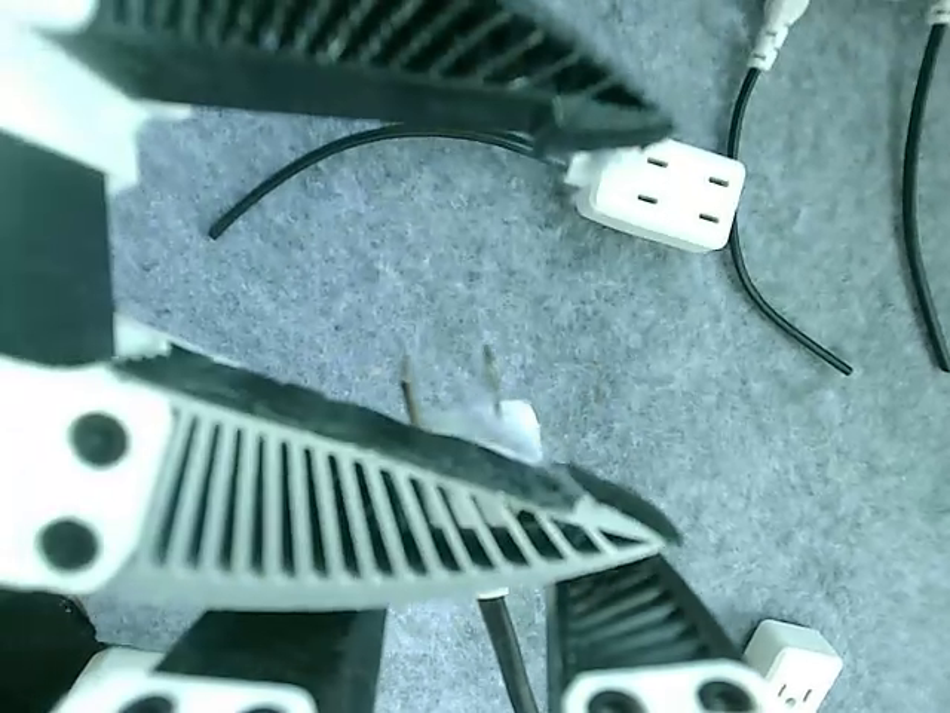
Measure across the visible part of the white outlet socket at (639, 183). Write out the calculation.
Physical size ≈ 5.7 cm
Edge pixels: (569, 164), (735, 211)
Size in the image = √((735 - 569)² + (211 - 164)²) = 173 px
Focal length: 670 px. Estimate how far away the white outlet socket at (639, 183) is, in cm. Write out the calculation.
Distance = focal length · physical size / size in the image = 670 · 5.7 / 173 = 22.1 cm
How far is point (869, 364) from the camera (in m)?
0.261
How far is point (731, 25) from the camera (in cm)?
22.7
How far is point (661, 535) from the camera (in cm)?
8.6
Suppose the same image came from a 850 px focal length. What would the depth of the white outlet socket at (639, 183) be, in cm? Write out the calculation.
Distance = focal length · physical size / size in the image = 850 · 5.7 / 173 = 28.0 cm
